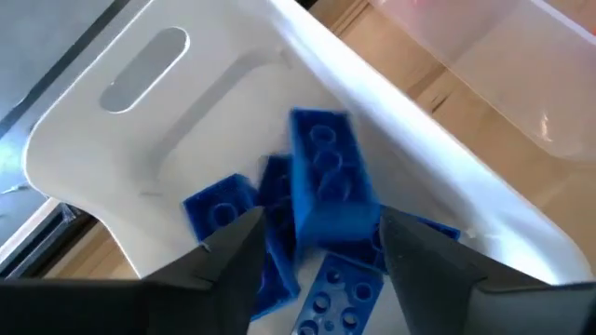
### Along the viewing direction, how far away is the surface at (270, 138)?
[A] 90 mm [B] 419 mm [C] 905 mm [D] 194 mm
D

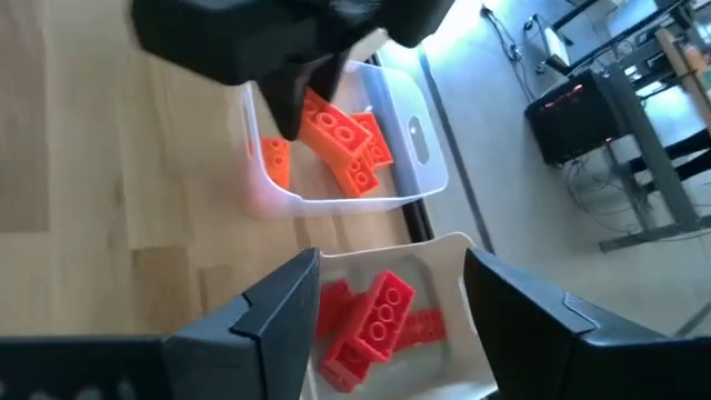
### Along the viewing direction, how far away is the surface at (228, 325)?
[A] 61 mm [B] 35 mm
A

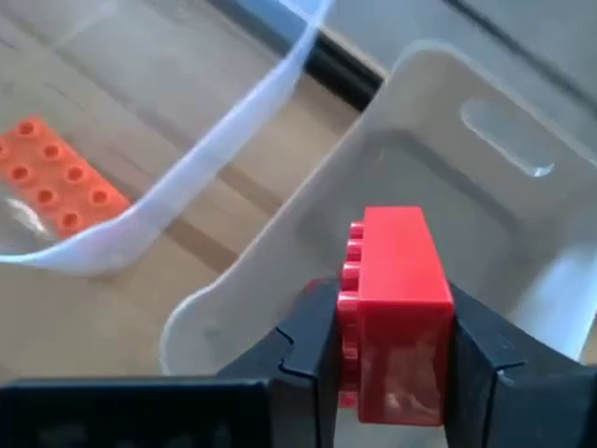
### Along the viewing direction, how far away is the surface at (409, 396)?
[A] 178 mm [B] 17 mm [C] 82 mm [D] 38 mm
C

